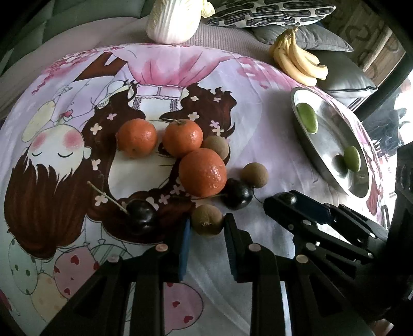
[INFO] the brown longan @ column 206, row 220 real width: 0.024m
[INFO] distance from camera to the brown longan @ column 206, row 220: 0.113m
